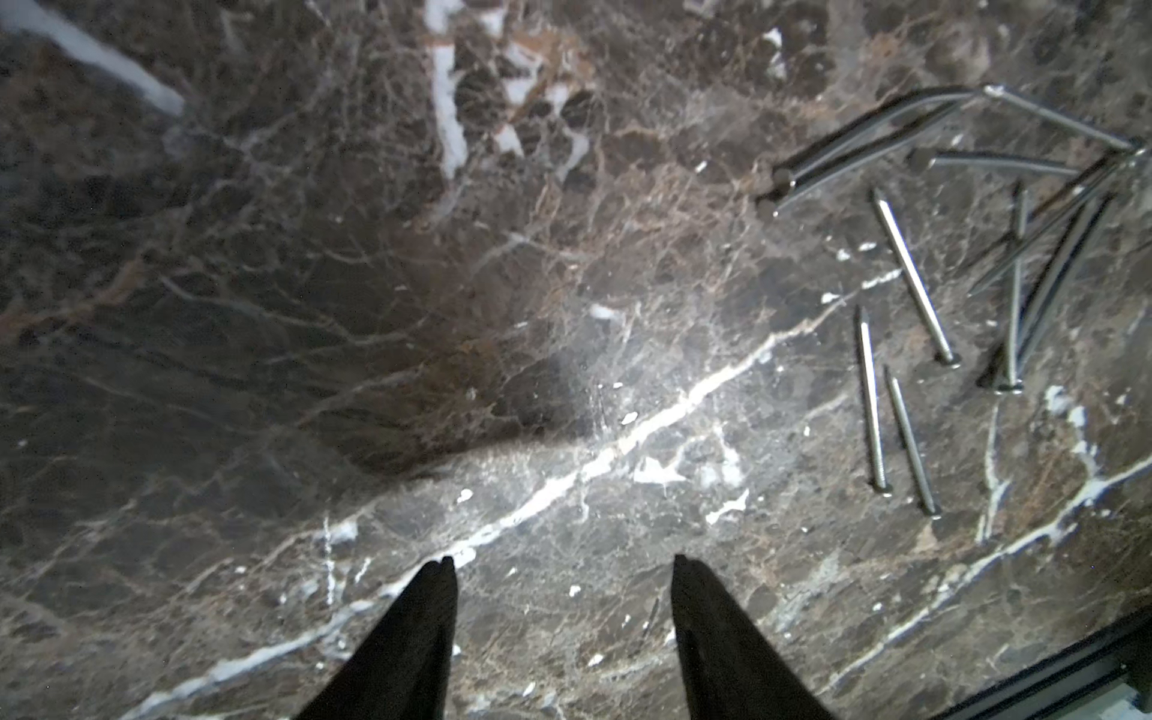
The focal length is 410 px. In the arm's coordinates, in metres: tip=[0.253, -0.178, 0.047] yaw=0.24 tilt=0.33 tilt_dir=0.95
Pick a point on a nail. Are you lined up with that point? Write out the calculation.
Nail: at (945, 356)
Going straight down, the gripper lands at: (538, 493)
Error right in the image ≈ 0.151 m
Error up in the image ≈ 0.033 m
Image right, in the arm's axes = (cos(yaw), sin(yaw)) = (cos(0.24), sin(0.24)) = (0.971, 0.238)
Image up, in the arm's axes = (-sin(yaw), cos(yaw)) = (-0.238, 0.971)
Move = error right · image right + error up · image up = 0.151 · (0.971, 0.238) + 0.033 · (-0.238, 0.971) = (0.139, 0.068) m
New position = tip + move = (0.253, -0.178) + (0.139, 0.068) = (0.392, -0.110) m
Distance to move = √(0.139² + 0.068²) = 0.155 m
Lined up (within 0.02 m)? 0.155 ≥ 0.02, so no
